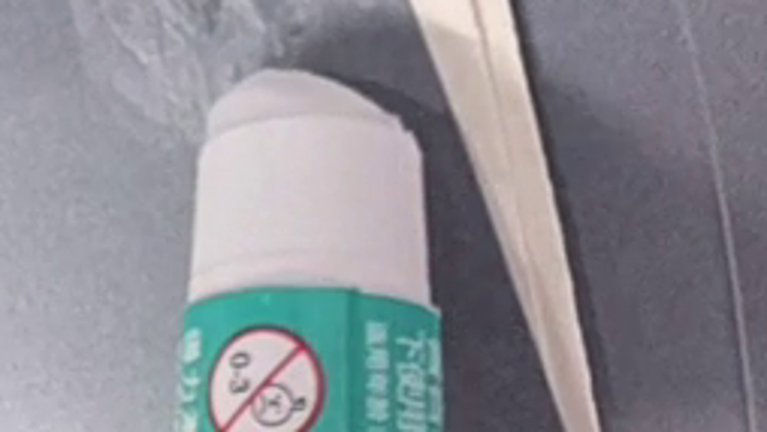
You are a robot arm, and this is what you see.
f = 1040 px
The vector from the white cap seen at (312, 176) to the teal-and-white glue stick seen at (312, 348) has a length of 0.015m.
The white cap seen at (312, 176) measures 0.020m across.
